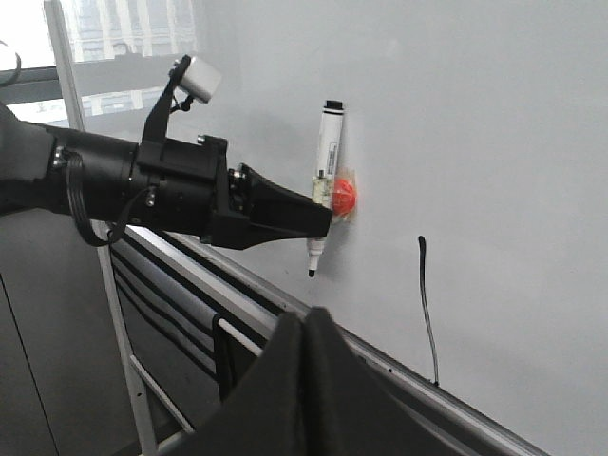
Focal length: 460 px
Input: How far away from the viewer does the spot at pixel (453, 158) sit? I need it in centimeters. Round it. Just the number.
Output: 28
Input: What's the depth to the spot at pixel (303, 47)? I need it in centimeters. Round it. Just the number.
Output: 35
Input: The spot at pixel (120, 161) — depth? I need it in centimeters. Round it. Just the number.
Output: 29
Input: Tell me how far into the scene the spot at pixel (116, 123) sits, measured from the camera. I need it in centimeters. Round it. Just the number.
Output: 70
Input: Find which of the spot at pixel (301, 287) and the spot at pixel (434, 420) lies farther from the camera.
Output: spot at pixel (301, 287)
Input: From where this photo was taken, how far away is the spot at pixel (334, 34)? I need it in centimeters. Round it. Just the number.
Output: 33
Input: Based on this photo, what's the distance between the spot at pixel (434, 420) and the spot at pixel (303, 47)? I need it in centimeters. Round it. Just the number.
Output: 31
